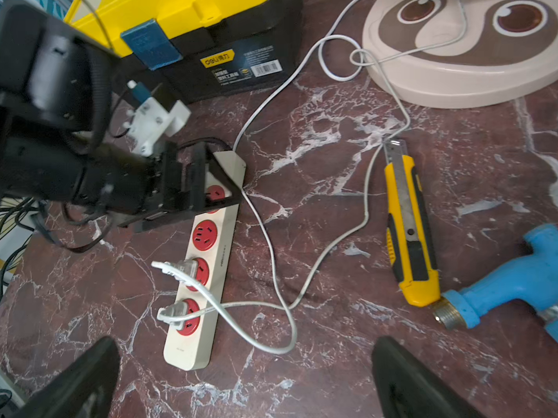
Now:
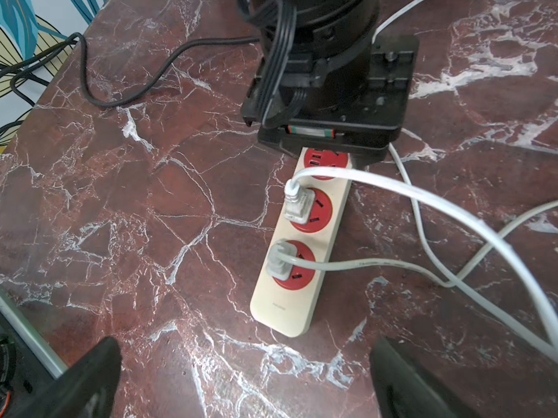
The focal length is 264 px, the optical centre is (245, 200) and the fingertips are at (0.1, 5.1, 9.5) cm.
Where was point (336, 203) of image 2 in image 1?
[211, 266]
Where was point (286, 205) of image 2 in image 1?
[179, 279]
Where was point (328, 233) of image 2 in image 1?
[207, 289]
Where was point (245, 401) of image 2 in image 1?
out of view
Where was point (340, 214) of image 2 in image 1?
[220, 273]
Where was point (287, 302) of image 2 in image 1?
[184, 345]
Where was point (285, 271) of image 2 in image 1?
[179, 323]
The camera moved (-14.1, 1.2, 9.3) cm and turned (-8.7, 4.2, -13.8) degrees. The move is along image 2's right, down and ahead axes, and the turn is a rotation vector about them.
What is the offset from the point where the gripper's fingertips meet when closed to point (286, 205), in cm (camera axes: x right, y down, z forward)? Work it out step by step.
Match in image 1: (179, 279)
Lens distortion: small
Corrected for the turn = (179, 279) rotated by (8.7, -4.2, 13.8) degrees = (148, 219)
Parallax in x = 148 - 286 = -138 px
Pixels from centre = 148 - 245 = -97 px
Depth = (focal length · move right - pixels from centre · move ahead) / parallax = (264 · (-14.1) - (-97) · 9.3) / (-138) = (-3722.4 - (-902.1)) / (-138) = -2820.3 / (-138) = 20.4 cm
Right of the camera = (x - centre x) · depth / focal length = (286 - 245) · 20.4 / 264 = 3.2 cm
Down from the camera = (y - centre y) · depth / focal length = (205 - 200) · 20.4 / 264 = 0.4 cm
Offset = (right, down, depth) - fingertips = (3.2, 0.4, 20.4) - (0.1, 5.1, 9.5) = (3.1, -4.7, 10.9) cm
Between the fingers? no
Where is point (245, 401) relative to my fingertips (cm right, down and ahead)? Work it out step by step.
Match in image 1: out of view, so can't triangulate
Depth ≈ 22.0 cm
Right of the camera ≈ 0.0 cm
Down from the camera ≈ 15.7 cm
Offset = (right, down, depth) - fingertips = (0.0, 15.7, 22.0) - (0.1, 5.1, 9.5) = (-0.1, 10.6, 12.5) cm
Between the fingers? no
